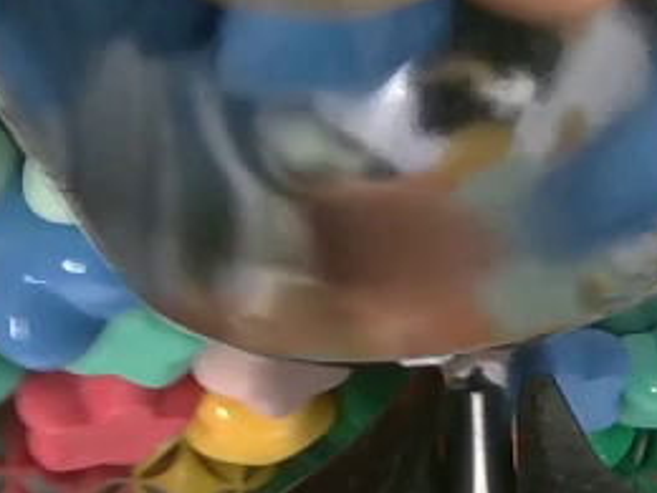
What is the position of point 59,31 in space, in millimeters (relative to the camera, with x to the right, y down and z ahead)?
(-22, -18, 88)

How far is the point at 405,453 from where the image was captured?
101mm

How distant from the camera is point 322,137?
0.10 meters

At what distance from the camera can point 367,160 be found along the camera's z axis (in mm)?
101

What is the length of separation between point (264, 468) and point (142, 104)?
0.08m

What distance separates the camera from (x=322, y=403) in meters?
0.15

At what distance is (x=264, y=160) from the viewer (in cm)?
9.9

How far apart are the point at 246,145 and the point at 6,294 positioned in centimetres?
3.3

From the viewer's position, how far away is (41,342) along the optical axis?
0.12m

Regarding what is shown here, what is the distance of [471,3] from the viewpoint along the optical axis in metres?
0.09

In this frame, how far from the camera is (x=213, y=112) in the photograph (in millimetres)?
96

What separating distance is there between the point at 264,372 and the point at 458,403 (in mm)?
32

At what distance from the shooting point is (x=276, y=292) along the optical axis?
108mm

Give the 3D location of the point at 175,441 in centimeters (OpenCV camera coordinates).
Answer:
(-2.2, 2.9, 15.3)

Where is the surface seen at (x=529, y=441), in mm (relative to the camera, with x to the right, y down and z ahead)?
(21, 21, 105)

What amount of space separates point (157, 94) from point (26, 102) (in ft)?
0.04
